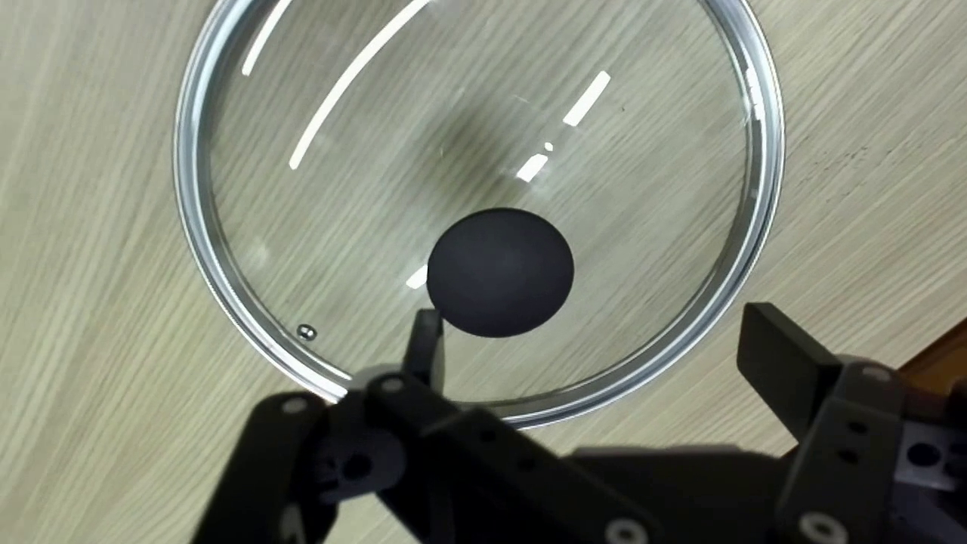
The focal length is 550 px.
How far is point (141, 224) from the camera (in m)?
0.268
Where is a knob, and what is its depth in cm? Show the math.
Location: (500, 272)
Endpoints: (427, 273), (573, 273)
Size in the image = 573 − 427 = 146 px
True size ≈ 5.7 cm
Depth = focal length × true size / size in the image = 550 × 5.7 / 146 = 21.5 cm
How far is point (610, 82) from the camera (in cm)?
25.1
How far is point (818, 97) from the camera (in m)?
0.263
